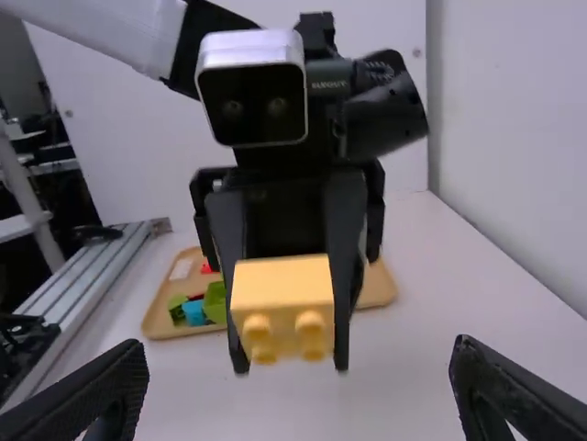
- How big is the sideways gap from the hand to the light yellow block at x=282, y=300, and which way, in millimetres?
- 5 mm left.
- What depth would a depth sensor at the camera report for the light yellow block at x=282, y=300, in millimetres?
- Approx. 109 mm.
- In the tool frame, what's the up-or-down component of the offset to the light yellow block at x=282, y=300 from the tool axis, in millimetres?
- 4 mm up.
